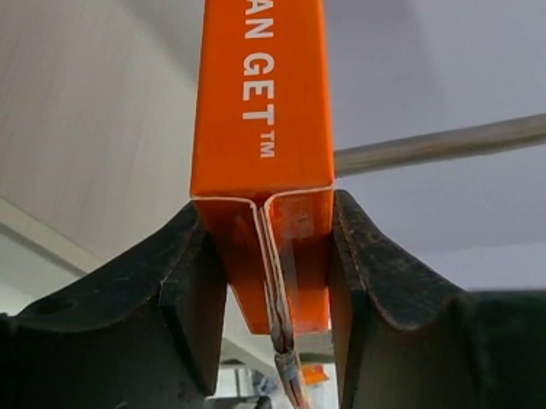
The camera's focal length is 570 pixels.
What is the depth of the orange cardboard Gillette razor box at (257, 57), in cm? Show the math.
Actual size ≈ 2.4 cm
Edge pixels: (201, 57), (324, 57)
Size in pixels = 324 - 201 = 123 px
Distance from the camera = focal length · actual size / size in pixels = 570 · 2.4 / 123 = 11.1 cm
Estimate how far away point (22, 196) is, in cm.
20.5
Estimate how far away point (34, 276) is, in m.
0.289
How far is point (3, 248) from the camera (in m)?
0.274
